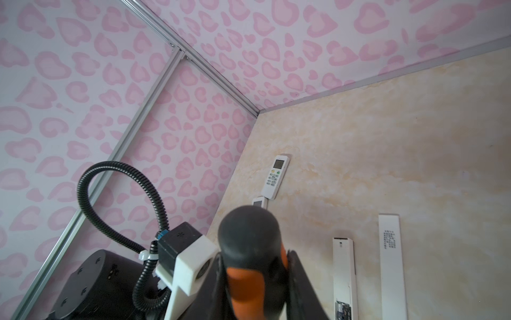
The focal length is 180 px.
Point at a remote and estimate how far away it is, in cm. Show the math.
Pixel: (343, 271)
Edges: (333, 278), (355, 278)
Span in pixels = 355 − 333 = 22 px
Actual span ≈ 3.5 cm
Distance = focal length × actual span / span in pixels = 180 × 3.5 / 22 = 28.6 cm
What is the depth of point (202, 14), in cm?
54.2
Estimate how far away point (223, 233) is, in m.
0.071
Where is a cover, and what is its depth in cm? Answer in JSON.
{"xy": [391, 277], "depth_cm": 26.7}
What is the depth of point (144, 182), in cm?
19.0
